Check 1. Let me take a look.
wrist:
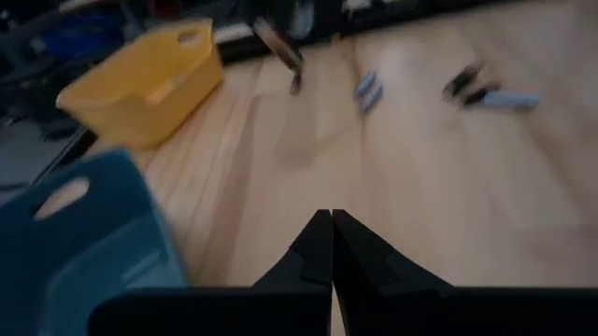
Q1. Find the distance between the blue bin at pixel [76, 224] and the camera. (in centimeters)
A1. about 27.1 cm

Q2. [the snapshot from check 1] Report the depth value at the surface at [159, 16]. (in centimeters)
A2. about 310.7 cm

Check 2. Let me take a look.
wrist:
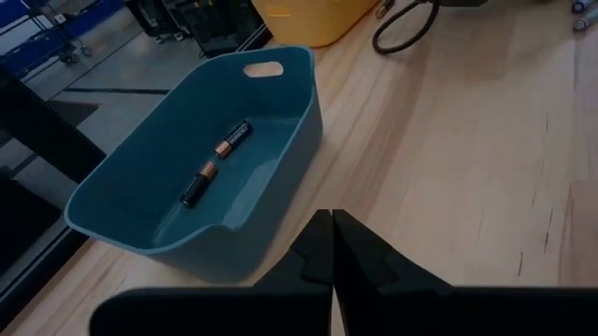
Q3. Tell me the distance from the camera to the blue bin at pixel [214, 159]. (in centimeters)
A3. about 32.5 cm

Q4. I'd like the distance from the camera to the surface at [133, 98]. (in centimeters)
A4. about 279.6 cm

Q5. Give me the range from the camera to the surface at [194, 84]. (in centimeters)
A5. about 30.4 cm

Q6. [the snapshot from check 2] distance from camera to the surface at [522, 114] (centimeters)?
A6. about 23.2 cm

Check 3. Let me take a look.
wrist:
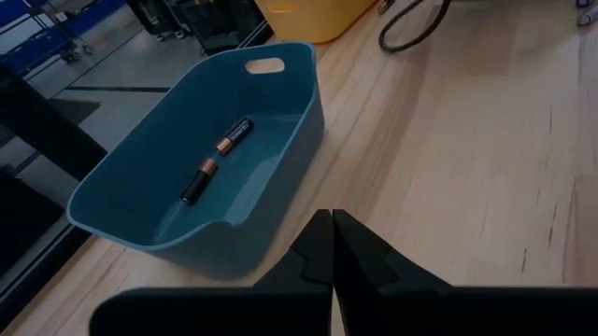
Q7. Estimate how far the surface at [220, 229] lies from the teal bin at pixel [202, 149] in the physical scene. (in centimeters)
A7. about 16.4 cm

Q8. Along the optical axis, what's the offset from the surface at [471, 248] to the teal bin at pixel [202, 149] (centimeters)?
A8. about 13.5 cm

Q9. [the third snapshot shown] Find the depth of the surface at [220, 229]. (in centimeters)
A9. about 17.2 cm

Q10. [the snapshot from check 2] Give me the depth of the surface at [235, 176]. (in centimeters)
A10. about 29.8 cm

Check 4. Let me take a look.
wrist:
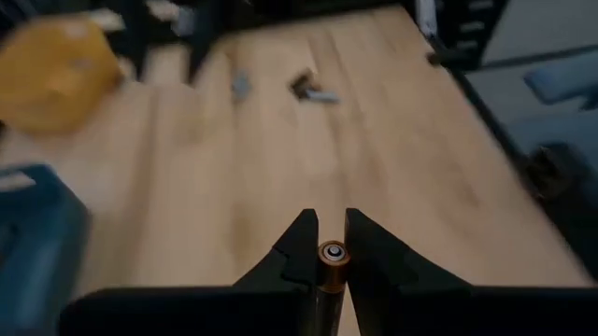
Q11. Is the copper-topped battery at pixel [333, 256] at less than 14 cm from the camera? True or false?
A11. true

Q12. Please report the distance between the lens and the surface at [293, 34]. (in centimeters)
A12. about 55.5 cm

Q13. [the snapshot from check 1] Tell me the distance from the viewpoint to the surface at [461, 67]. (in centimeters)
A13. about 33.7 cm

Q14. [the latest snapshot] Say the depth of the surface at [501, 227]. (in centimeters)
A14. about 31.7 cm

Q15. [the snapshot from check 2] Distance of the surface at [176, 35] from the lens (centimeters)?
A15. about 355.2 cm

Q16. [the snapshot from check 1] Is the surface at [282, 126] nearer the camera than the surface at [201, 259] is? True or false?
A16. false

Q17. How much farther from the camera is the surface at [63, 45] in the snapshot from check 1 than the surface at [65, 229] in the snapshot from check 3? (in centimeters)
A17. 229.6 cm

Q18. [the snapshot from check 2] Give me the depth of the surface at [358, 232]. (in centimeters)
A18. about 8.4 cm

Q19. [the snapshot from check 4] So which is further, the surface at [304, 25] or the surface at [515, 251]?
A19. the surface at [304, 25]

